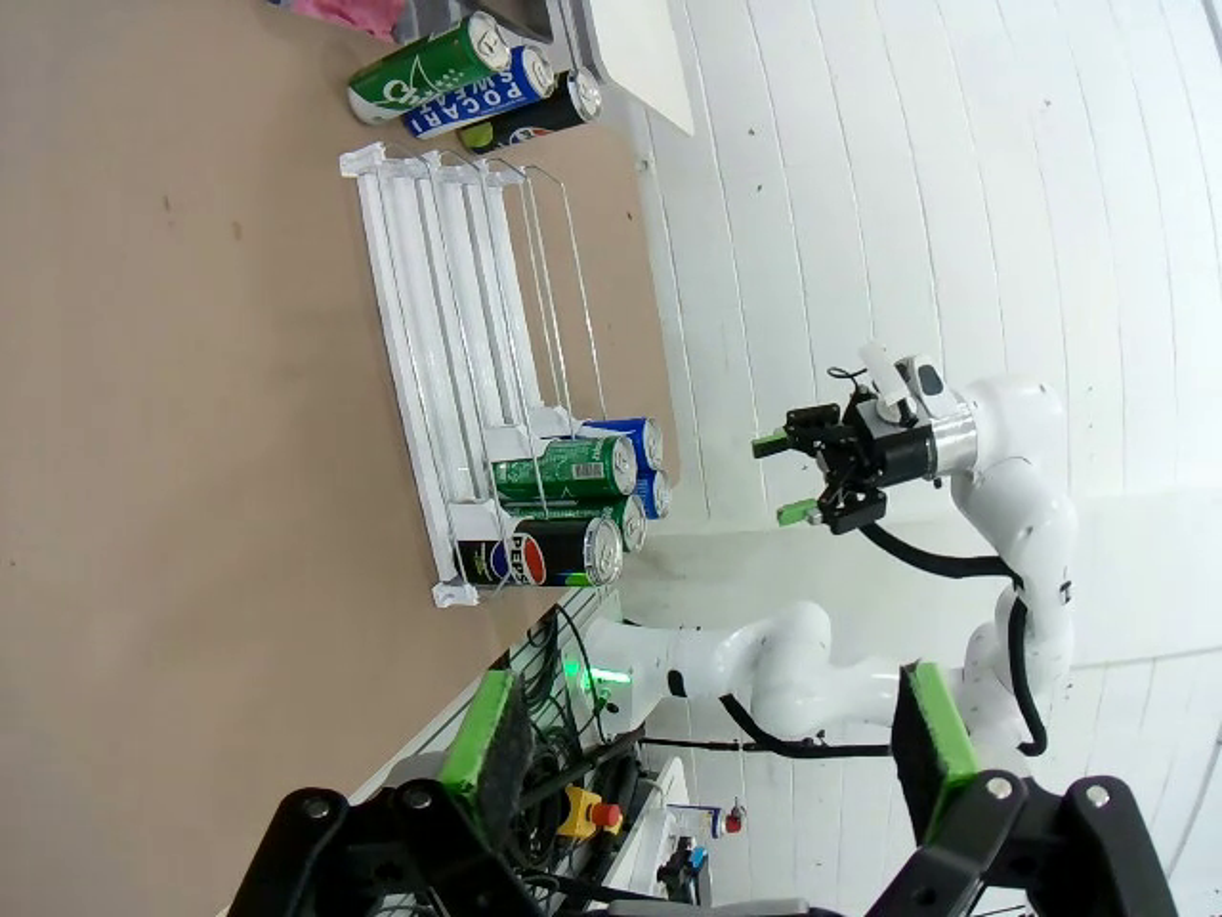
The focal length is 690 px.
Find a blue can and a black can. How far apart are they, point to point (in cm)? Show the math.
Blue can: pixel (527, 81), depth ≈ 53.2 cm
Black can: pixel (554, 553), depth ≈ 53.1 cm
Difference in the image plane ≈ 40.0 cm
Depth difference = 53.2 - 53.1 = 0.1 cm
Straight-line distance = sqrt(difference in the image plane^2 + depth difference^2) = sqrt(40.0^2 + 0.1^2) = 40.0 cm
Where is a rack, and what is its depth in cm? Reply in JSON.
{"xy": [434, 209], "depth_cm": 57.3}
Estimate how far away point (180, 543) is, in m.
0.350
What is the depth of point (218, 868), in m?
0.333
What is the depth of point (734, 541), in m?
2.102
